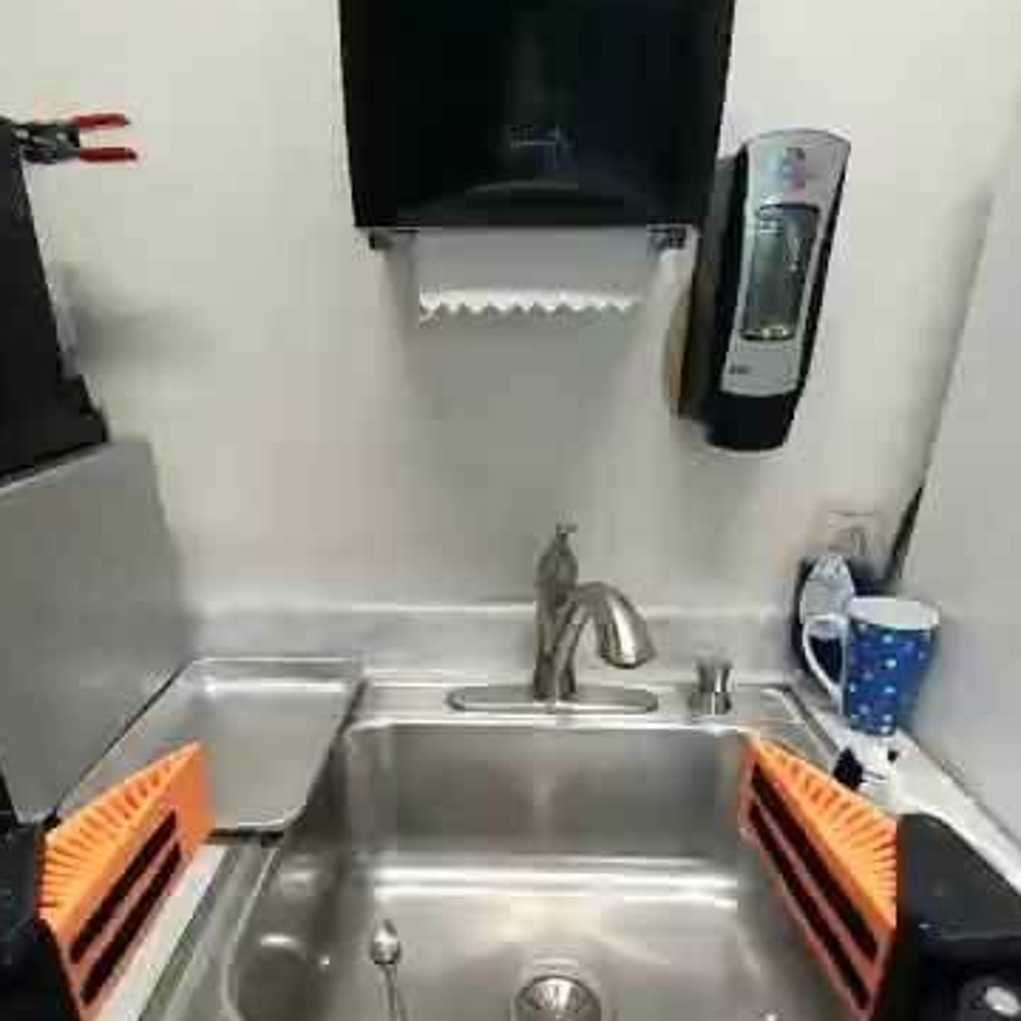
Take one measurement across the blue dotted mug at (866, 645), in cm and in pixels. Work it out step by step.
Real size ~ 15.3 cm
Edge pixels: (848, 726), (878, 596)
Size in the image = sqrt((878 - 848)**2 + (726 - 596)**2) = 133 px
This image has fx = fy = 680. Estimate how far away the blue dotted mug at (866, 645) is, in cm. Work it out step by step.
Depth = focal length * real size / size in the image = 680 * 15.3 / 133 = 78.2 cm
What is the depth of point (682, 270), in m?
0.748
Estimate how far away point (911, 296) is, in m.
0.732
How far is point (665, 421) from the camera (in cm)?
81.2
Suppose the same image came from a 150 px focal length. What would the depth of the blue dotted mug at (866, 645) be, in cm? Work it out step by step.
Depth = focal length * real size / size in the image = 150 * 15.3 / 133 = 17.3 cm
